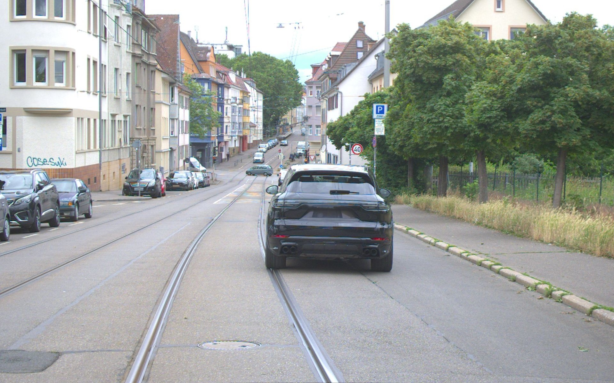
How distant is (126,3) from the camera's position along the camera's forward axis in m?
69.5

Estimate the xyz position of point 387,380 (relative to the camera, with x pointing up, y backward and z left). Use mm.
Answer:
(-1421, -8314, -609)

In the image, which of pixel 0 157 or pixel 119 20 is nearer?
pixel 0 157

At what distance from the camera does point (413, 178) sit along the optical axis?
51373 millimetres

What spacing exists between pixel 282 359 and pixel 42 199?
66.0 ft

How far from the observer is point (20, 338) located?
399 inches

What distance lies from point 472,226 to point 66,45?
31.0 metres

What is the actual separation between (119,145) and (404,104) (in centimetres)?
3229

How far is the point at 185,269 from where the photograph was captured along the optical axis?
17308 mm

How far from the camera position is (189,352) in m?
9.52

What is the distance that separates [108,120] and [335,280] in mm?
50741

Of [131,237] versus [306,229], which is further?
[131,237]

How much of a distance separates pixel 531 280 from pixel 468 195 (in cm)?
2560

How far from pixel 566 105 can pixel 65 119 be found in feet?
120

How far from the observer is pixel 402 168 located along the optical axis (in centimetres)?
5212

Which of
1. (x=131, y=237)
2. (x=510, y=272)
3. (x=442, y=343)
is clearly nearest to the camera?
(x=442, y=343)

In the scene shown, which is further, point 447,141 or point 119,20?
point 119,20

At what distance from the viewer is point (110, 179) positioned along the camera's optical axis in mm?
65408

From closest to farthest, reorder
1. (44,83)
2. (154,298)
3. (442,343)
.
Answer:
(442,343) < (154,298) < (44,83)

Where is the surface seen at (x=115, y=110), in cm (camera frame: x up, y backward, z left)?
(499, -6752, 1176)

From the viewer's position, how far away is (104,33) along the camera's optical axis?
205 ft

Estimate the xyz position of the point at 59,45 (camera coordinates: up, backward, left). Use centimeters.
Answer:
(728, -5488, 1239)

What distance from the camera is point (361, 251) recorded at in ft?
52.2
